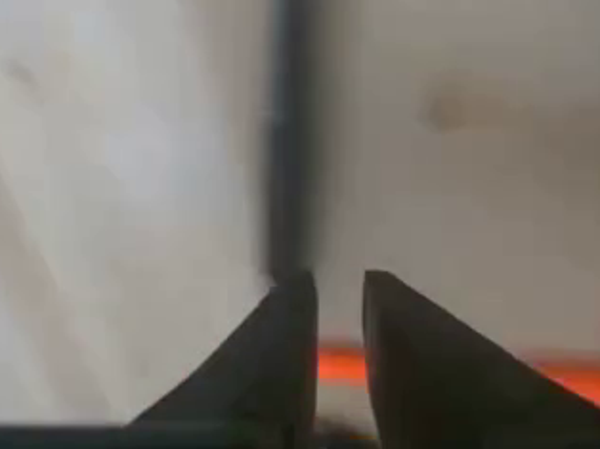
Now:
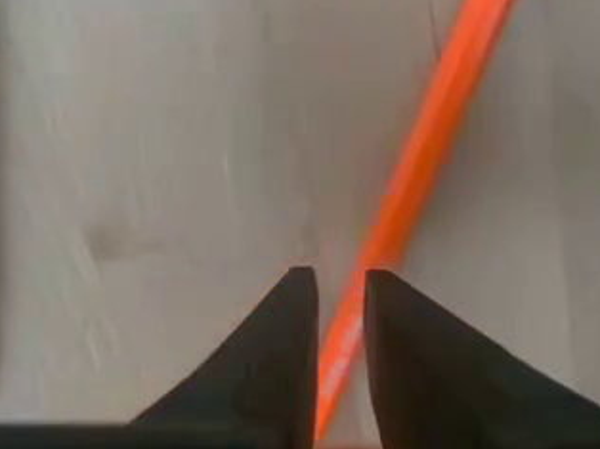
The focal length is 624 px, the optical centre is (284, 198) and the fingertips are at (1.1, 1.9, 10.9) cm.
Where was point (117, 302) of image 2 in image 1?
[443, 168]
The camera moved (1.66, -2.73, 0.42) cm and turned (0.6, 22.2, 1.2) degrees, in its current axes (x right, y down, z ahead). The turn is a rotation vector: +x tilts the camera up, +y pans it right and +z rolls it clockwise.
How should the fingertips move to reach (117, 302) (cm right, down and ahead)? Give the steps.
Same point in image 1: (443, 168)
Lens distortion: small
Without the rotation = (443, 168) rotated by (-0.6, -22.2, -1.2) degrees = (197, 174)
Parallax in y = 174 − 302 = -128 px
Pixels from centre = 174 − 198 = -24 px
Depth = (focal length × move down − pixels from centre × move ahead) ÷ parallax = (624 × (-2.73) − (-24) × 0.42) ÷ (-128) = (-1703.52 − (-10.08)) ÷ (-128) = -1693.44 ÷ (-128) = 13.2 cm
Right of the camera = (x − centre x) × depth ÷ focal length = (117 − 284) × 13.2 ÷ 624 = -3.5 cm
Down from the camera = (y − centre y) × depth ÷ focal length = (302 − 198) × 13.2 ÷ 624 = 2.2 cm
From the fingertips = (right, down, depth) − fingertips = (-3.5, 2.2, 13.2) − (1.1, 1.9, 10.9) = (-4.6, 0.3, 2.3) cm
Between the fingers? no
